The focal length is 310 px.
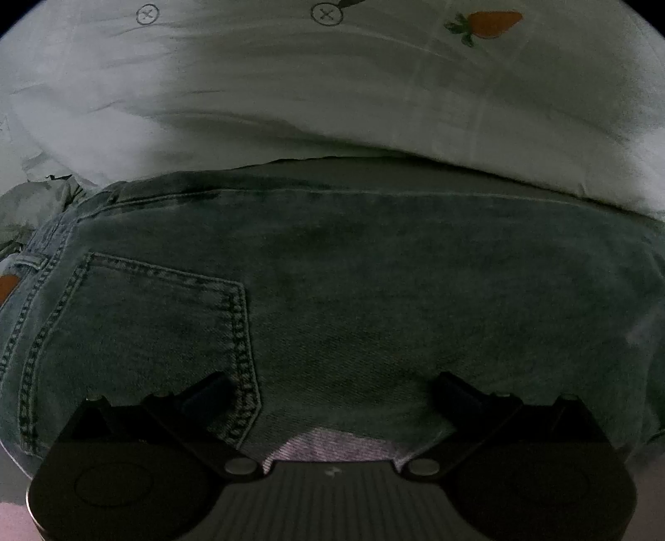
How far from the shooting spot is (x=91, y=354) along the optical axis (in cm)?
12.8

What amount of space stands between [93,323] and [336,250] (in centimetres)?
14.9

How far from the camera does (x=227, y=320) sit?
0.493 ft

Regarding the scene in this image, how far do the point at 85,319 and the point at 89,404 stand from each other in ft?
0.309

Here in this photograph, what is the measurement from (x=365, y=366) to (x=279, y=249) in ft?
0.268

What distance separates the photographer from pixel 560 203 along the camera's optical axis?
0.224 meters

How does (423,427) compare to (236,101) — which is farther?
(236,101)

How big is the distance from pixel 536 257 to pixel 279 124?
235mm

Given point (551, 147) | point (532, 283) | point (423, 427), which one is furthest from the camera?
point (551, 147)

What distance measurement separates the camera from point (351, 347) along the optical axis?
145 mm

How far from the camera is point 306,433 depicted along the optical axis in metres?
0.126

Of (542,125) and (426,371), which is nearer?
(426,371)

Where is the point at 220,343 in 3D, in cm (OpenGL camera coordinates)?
(-5.6, -2.2, -14.4)

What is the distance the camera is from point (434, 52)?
185mm

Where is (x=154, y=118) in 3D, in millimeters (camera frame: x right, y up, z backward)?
(-177, 177, -230)

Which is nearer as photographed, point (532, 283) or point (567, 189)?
point (532, 283)

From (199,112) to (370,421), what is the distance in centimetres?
28.5

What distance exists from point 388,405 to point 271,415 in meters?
0.052

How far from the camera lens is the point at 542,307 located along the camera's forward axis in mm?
155

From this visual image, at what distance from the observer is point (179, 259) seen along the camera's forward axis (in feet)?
0.535

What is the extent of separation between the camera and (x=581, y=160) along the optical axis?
0.217m

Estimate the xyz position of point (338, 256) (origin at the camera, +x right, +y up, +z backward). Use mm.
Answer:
(2, 24, -175)

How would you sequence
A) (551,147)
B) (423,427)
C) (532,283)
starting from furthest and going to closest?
(551,147) → (532,283) → (423,427)
